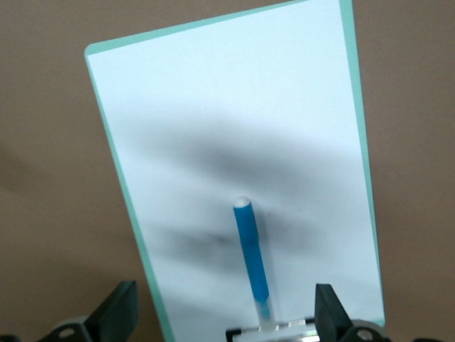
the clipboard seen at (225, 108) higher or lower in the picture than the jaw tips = Higher
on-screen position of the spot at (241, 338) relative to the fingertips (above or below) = Below
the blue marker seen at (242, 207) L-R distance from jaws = Right: 0.6cm
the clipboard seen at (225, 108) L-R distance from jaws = Left: 0.8cm
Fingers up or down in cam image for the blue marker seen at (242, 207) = Up
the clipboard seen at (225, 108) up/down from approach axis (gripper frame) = Up: 11.0cm
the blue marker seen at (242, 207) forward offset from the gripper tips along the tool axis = 10.6cm
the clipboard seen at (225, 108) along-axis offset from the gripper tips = 10.9cm
